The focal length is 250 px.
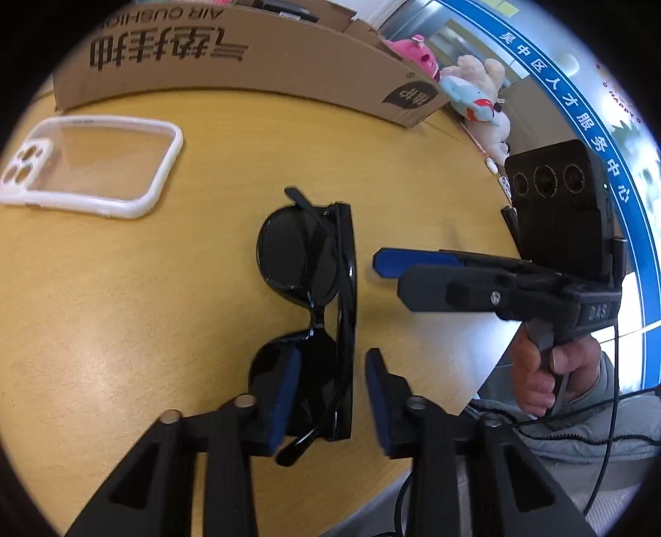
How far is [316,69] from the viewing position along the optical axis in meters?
0.169

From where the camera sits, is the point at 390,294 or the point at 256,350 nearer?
the point at 256,350

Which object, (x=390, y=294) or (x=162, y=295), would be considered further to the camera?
(x=390, y=294)

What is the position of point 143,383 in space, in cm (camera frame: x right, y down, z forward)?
(-9.1, 4.7, 9.1)

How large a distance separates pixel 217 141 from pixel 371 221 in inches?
5.37

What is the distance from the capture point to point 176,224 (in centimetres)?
12.1

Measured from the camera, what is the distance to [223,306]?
0.408 ft

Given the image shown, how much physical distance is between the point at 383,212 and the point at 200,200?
0.150 metres

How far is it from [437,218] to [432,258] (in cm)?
13.5

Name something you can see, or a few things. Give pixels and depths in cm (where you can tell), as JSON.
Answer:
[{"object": "yellow wooden desk", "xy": [124, 314], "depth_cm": 9.4}, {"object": "cardboard box", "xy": [231, 54]}, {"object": "wall", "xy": [578, 124]}, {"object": "clear phone case", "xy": [91, 165]}]

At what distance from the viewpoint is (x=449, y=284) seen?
0.324 feet

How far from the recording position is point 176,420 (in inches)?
2.49

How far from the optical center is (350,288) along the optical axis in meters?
0.136

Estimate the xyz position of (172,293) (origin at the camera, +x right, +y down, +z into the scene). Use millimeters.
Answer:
(-81, 3, 112)

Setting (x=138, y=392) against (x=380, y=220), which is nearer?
(x=138, y=392)

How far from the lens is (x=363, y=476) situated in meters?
0.133

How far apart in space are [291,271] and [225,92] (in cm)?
18.3

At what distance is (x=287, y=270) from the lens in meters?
0.136
